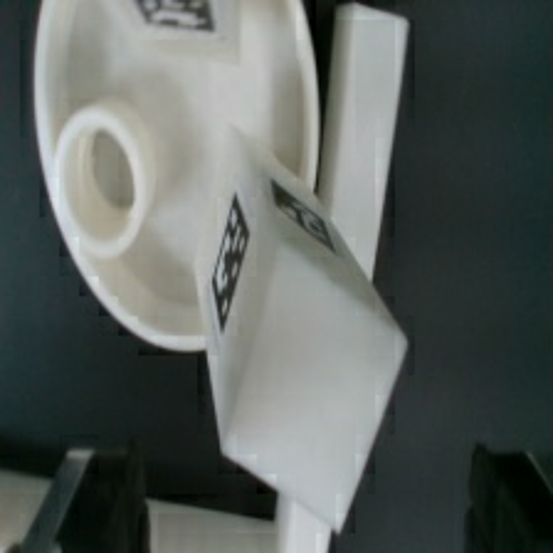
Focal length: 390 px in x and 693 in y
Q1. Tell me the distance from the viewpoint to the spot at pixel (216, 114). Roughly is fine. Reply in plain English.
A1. Looks like 166 mm.

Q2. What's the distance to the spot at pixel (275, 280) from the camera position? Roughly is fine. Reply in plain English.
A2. Looks like 92 mm.

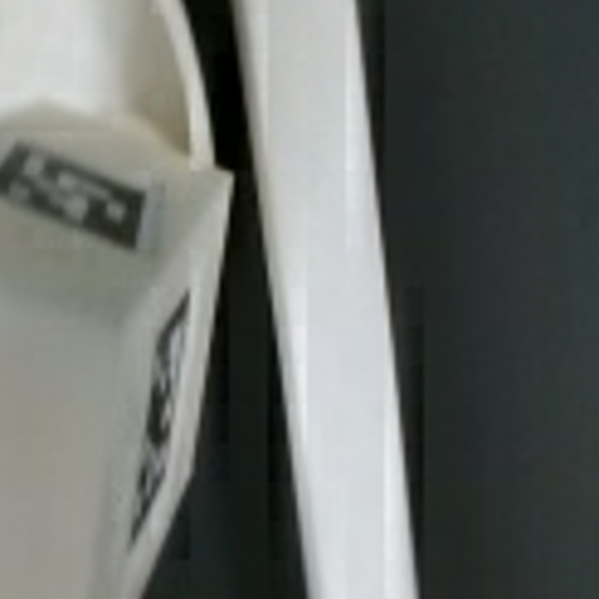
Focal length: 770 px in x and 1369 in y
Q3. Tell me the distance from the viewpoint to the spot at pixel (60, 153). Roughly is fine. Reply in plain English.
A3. Looks like 123 mm.

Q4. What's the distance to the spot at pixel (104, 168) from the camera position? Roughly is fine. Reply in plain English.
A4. Looks like 125 mm.

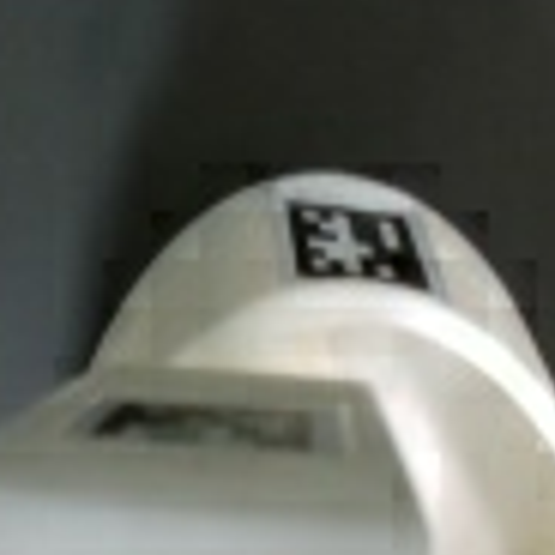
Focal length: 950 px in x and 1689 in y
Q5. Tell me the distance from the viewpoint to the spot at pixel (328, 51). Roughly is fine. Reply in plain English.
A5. Looks like 161 mm.

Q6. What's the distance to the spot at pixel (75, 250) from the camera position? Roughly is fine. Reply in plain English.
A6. Looks like 164 mm.

